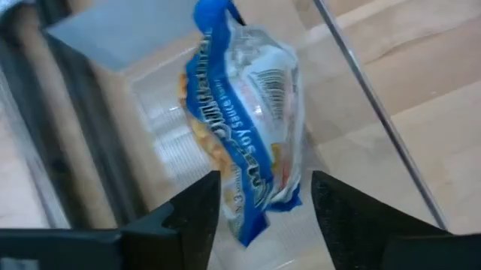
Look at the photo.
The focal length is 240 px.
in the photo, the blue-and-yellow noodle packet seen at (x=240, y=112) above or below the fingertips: above
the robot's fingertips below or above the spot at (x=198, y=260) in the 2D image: above
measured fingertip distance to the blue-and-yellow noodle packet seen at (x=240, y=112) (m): 0.032
